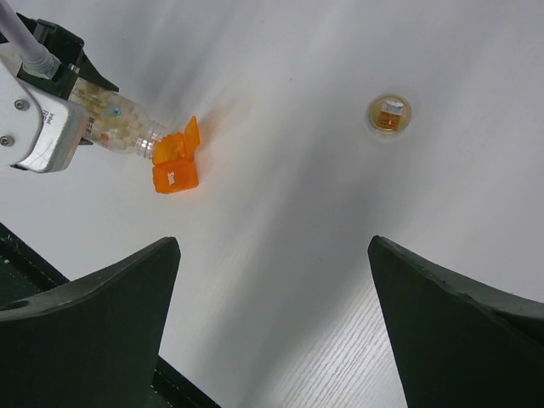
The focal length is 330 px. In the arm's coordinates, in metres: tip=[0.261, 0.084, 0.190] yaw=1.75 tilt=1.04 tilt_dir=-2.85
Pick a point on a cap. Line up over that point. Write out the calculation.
Cap: at (388, 114)
Going straight down, the gripper lands at: (310, 249)
Offset right in the image ≈ 0.077 m
Offset up in the image ≈ 0.121 m
Image right, in the arm's axes = (cos(yaw), sin(yaw)) = (cos(1.75), sin(1.75)) = (-0.178, 0.984)
Image up, in the arm's axes = (-sin(yaw), cos(yaw)) = (-0.984, -0.178)
Move = offset right × image right + offset up × image up = 0.077 × (-0.178, 0.984) + 0.121 × (-0.984, -0.178) = (-0.133, 0.054) m
Target = tip + move = (0.261, 0.084) + (-0.133, 0.054) = (0.128, 0.138) m
Distance to move = √((-0.133)² + 0.054²) = 0.144 m
Lined up before moving (within 0.02 m)? 0.144 ≥ 0.02, so no
